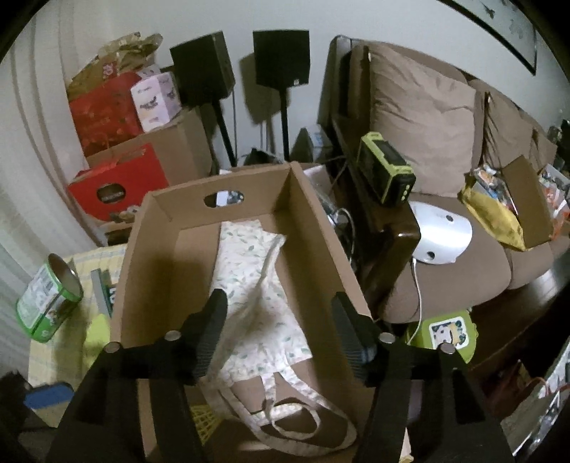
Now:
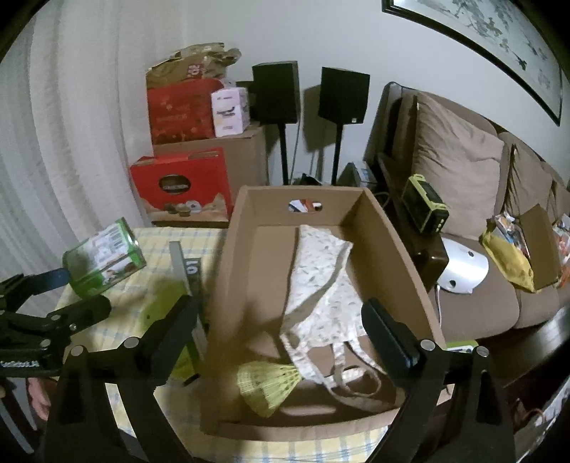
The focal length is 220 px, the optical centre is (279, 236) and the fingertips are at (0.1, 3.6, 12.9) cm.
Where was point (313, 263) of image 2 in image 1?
[232, 272]
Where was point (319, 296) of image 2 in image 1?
[239, 317]
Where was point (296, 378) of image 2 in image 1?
[213, 421]
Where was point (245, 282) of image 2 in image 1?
[165, 305]
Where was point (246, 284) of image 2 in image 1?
[166, 307]
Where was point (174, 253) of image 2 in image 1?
[96, 283]
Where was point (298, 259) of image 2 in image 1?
[216, 270]
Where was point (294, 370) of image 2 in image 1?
[209, 413]
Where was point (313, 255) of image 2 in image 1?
[233, 262]
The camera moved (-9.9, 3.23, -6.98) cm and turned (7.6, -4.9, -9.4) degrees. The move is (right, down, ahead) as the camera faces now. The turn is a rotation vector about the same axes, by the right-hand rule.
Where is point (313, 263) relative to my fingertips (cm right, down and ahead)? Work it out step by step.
Match in image 1: (232, 272)
Lens distortion: small
Without the rotation = (232, 272) rotated by (-7.6, 4.9, 9.4) degrees = (243, 295)
Shift in x = 243 − 313 = -70 px
Pixels from centre = 243 − 279 = -36 px
Depth = (focal length × move right − pixels from centre × move ahead) / shift = (220 × (-9.9) − (-36) × (-6.98)) / (-70) = (-2178 − 251.28) / (-70) = -2429.28 / (-70) = 34.7 cm
Right of the camera = (x − centre x) × depth / focal length = (313 − 279) × 34.7 / 220 = 5.4 cm
Down from the camera = (y − centre y) × depth / focal length = (263 − 236) × 34.7 / 220 = 4.3 cm
From the fingertips = (right, down, depth) − fingertips = (5.4, 4.3, 34.7) − (0.1, 3.6, 12.9) = (5.3, 0.7, 21.8) cm
If I closed now, would that point be between the fingertips? no
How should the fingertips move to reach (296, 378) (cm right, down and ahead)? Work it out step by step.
Match in image 1: (213, 421)
Lens distortion: too large to triangulate
Estimated depth ≈ 20.3 cm
Right of the camera ≈ 1.8 cm
Down from the camera ≈ 15.4 cm
From the fingertips = (right, down, depth) − fingertips = (1.8, 15.4, 20.3) − (0.1, 3.6, 12.9) = (1.7, 11.8, 7.4) cm
If I closed now, would that point be between the fingertips? no
